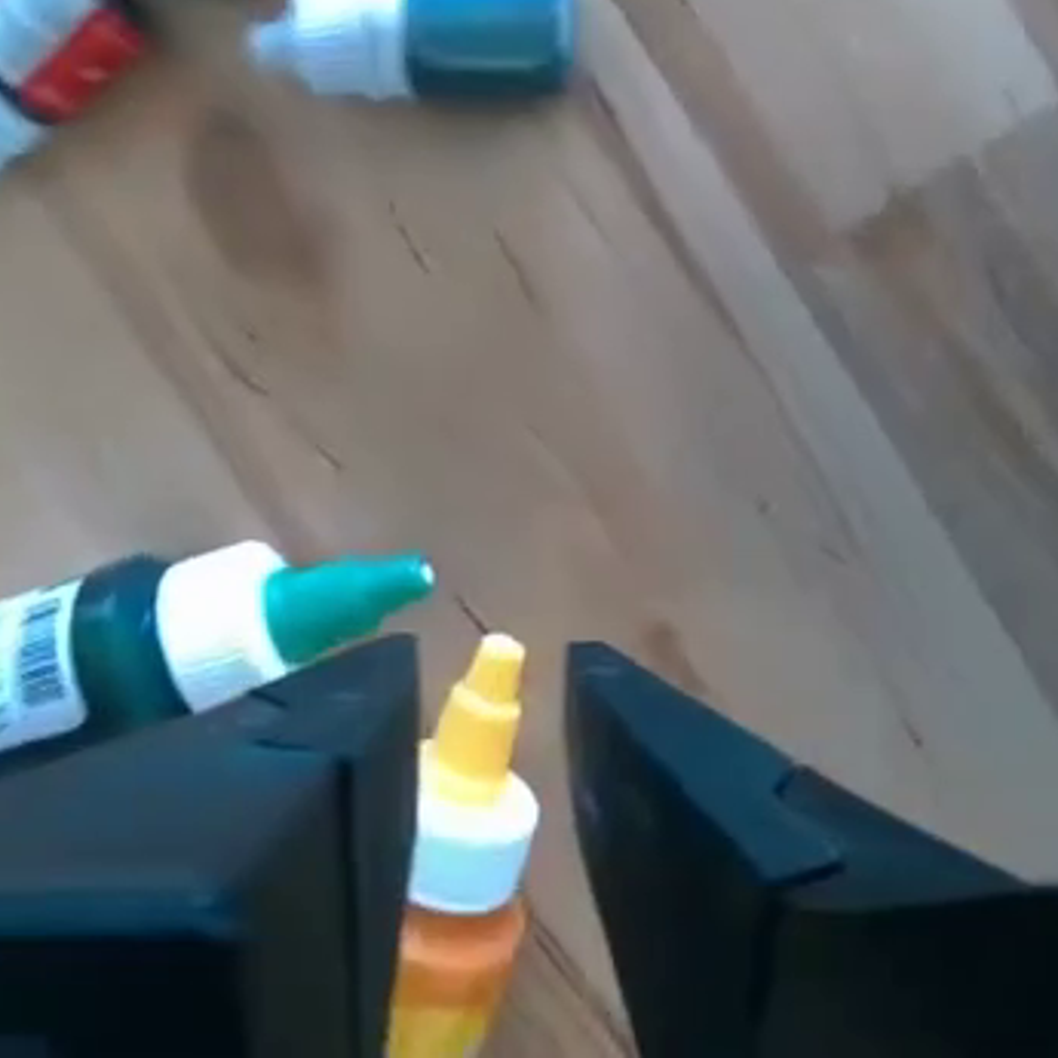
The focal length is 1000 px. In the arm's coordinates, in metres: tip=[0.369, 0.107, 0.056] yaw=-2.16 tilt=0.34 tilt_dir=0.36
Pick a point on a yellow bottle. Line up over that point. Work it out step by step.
Yellow bottle: at (473, 798)
Where the gripper would land: (575, 559)
Offset right in the picture: about -0.009 m
Offset up in the picture: about -0.025 m
Picture right, in the arm's axes = (cos(yaw), sin(yaw)) = (cos(-2.16), sin(-2.16)) = (-0.556, -0.831)
Picture up, in the arm's axes = (-sin(yaw), cos(yaw)) = (0.831, -0.556)
Move = offset right * picture right + offset up * picture up = -0.009 * (-0.556, -0.831) + (-0.025) * (0.831, -0.556) = (-0.016, 0.021) m
Target = tip + move = (0.369, 0.107) + (-0.016, 0.021) = (0.353, 0.128) m
Distance to move = sqrt((-0.016)^2 + 0.021^2) = 0.026 m
Already lined up (within 0.02 m)? 0.026 >= 0.02, so no
